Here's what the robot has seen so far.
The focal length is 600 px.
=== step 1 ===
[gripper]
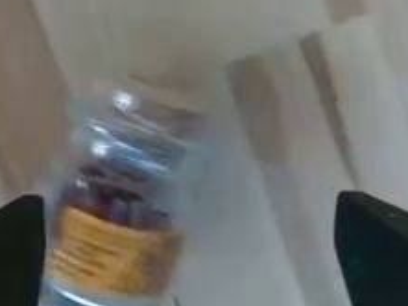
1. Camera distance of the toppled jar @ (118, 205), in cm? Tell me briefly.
About 14.7 cm.
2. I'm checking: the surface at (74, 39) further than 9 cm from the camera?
Yes
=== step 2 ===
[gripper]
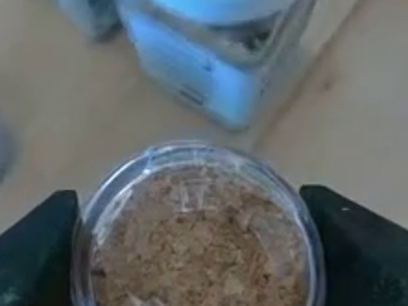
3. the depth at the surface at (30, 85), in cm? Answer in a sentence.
It's 22.2 cm away.
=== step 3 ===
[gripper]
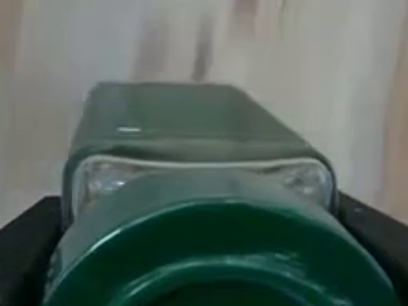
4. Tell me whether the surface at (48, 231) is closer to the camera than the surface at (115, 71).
Yes
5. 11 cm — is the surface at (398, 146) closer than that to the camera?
No
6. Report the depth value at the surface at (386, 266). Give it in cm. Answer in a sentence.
That's 7.9 cm.
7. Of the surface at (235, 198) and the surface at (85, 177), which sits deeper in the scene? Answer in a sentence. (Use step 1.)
The more distant is the surface at (235, 198).
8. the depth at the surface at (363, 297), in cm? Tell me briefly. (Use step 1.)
Roughly 10.0 cm.
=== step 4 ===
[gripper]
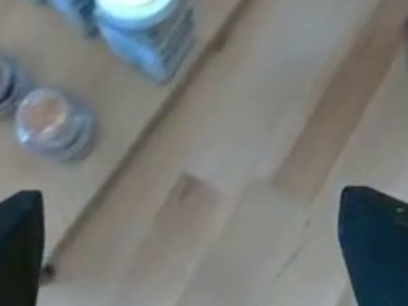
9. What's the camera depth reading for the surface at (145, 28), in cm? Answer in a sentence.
Its depth is about 30.0 cm.
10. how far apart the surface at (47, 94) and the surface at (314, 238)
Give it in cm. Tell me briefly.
20.7 cm or so.
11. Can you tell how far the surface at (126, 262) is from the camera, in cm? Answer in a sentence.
The surface at (126, 262) sits about 42.2 cm away.
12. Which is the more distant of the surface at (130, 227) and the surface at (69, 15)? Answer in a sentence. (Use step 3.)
I think the surface at (69, 15).
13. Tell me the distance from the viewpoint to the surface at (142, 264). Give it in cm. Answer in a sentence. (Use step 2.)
The surface at (142, 264) sits about 8.9 cm away.
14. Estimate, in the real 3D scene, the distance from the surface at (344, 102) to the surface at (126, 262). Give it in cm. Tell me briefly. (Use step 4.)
approx 19.1 cm
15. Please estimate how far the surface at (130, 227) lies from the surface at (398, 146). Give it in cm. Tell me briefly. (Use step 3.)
Somewhere around 20.9 cm.
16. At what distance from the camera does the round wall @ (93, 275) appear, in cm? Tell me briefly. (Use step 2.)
Maybe 8.9 cm.
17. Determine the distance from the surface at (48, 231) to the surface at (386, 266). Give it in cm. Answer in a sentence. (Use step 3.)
My estimate is 4.5 cm.
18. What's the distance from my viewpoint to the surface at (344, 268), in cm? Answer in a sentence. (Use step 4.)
I'd say 41.9 cm.
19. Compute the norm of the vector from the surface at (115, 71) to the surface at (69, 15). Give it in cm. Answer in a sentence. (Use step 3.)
The distance is about 2.7 cm.
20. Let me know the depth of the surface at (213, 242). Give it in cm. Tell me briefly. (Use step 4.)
42.3 cm, roughly.
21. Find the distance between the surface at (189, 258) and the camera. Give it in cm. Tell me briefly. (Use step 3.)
6.8 cm or so.
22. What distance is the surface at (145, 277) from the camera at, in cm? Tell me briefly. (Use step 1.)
Looks like 15.3 cm.
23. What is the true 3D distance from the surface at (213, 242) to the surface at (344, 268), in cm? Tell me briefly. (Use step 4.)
Approximately 8.8 cm.
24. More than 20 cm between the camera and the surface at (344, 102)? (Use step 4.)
Yes
